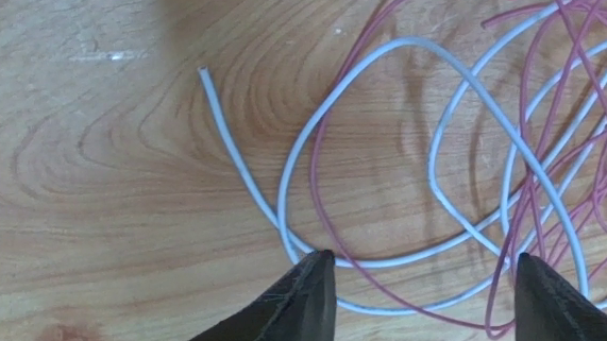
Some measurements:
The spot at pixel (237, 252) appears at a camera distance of 19.1cm.
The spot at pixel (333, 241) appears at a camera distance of 19.3cm.
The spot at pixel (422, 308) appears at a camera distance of 20.4cm.
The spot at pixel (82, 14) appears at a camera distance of 16.3cm.
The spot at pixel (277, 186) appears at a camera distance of 18.5cm.
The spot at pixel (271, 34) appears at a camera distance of 16.9cm.
